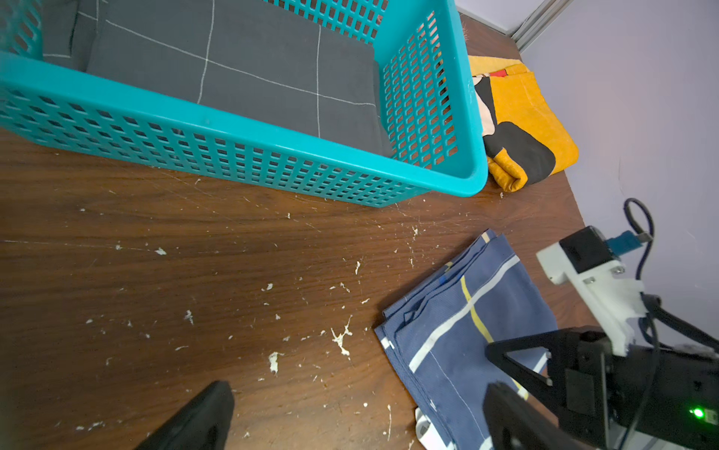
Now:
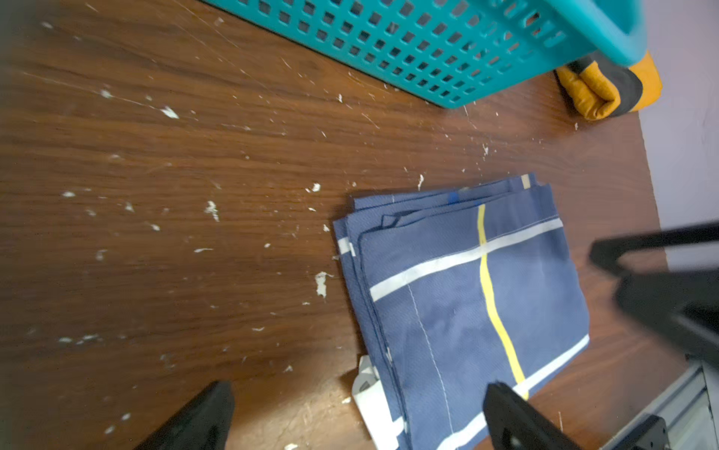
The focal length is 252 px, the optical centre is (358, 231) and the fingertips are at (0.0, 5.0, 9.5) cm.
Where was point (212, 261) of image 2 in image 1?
[188, 356]
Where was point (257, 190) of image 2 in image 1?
[223, 296]
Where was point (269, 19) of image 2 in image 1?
[231, 175]
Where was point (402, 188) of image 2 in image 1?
[343, 275]
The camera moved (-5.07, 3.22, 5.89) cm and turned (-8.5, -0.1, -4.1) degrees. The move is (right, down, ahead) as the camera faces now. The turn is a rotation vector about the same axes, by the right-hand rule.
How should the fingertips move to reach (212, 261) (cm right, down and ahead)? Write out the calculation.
Same point in image 1: (188, 356)
Lens distortion: small, but non-square pixels can throw off triangulation
Estimated depth: about 12.9 cm
Right of the camera = (x - centre x) * depth / focal length = (212 - 358) * 12.9 / 252 = -7.5 cm
Down from the camera = (y - centre y) * depth / focal length = (261 - 231) * 12.9 / 252 = 1.5 cm
Offset = (right, down, depth) - fingertips = (-7.5, 1.5, 12.9) - (0.0, 5.0, 9.5) = (-7.5, -3.5, 3.4) cm
Between the fingers? no
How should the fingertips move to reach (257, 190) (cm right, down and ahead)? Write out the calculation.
Same point in image 1: (223, 296)
Lens distortion: small, but non-square pixels can throw off triangulation
Estimated depth: about 14.3 cm
Right of the camera = (x - centre x) * depth / focal length = (257 - 358) * 14.3 / 252 = -5.7 cm
Down from the camera = (y - centre y) * depth / focal length = (190 - 231) * 14.3 / 252 = -2.3 cm
Offset = (right, down, depth) - fingertips = (-5.7, -2.3, 14.3) - (0.0, 5.0, 9.5) = (-5.7, -7.3, 4.8) cm
Between the fingers? no
